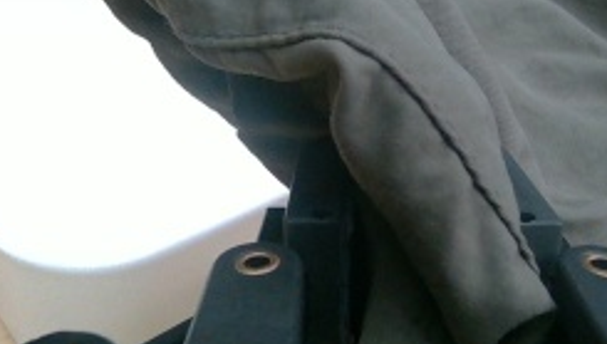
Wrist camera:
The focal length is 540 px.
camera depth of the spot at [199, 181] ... 12.4 in
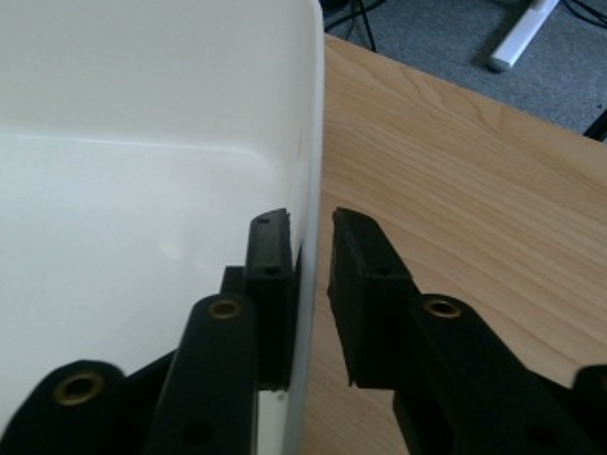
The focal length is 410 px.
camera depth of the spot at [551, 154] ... 9.5 in
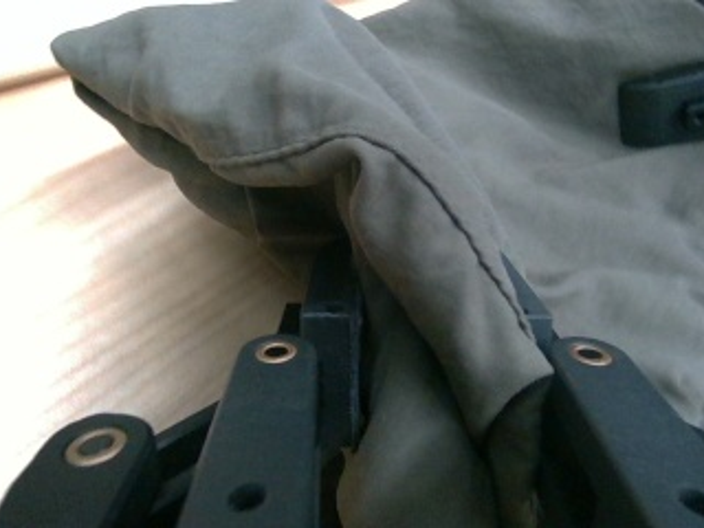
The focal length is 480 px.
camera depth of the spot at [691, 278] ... 6.2 in
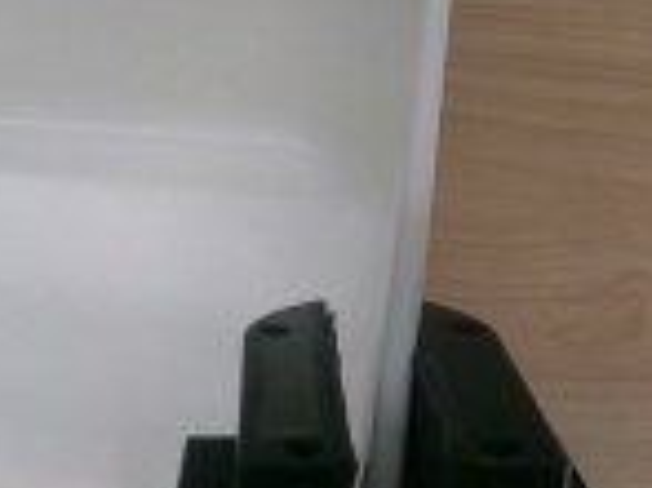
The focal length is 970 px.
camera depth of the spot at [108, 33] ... 8.5 in
